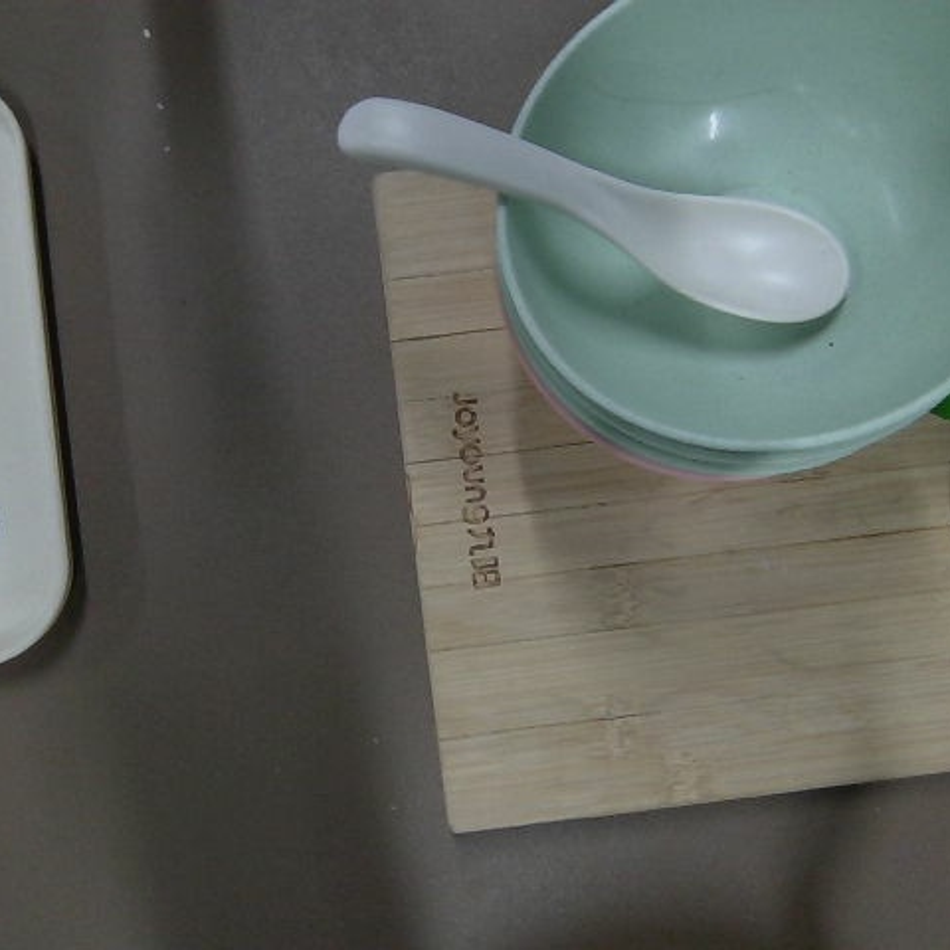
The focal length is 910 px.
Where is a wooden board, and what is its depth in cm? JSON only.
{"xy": [660, 642], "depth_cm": 33.1}
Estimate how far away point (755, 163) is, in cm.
28.0
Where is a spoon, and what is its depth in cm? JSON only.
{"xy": [753, 258], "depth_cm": 27.1}
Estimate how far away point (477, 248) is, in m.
0.341
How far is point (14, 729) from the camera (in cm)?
33.9
